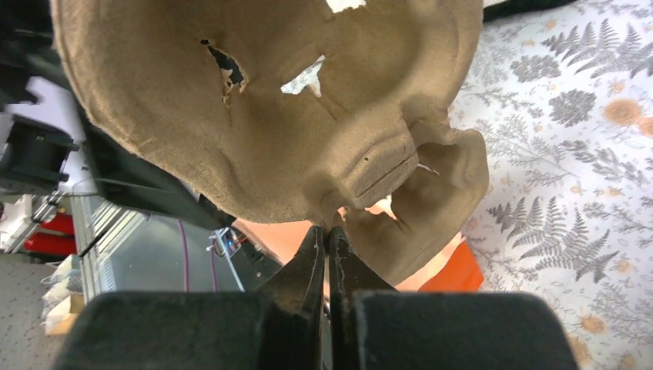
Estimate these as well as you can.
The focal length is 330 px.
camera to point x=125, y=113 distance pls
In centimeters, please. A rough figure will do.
about 8cm
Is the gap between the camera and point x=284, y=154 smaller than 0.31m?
yes
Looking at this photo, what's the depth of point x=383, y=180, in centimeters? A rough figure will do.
about 13cm
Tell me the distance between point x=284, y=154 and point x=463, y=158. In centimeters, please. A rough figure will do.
about 8cm
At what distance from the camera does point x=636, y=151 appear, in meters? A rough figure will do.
about 0.44m
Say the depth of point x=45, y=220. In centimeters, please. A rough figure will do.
about 124cm
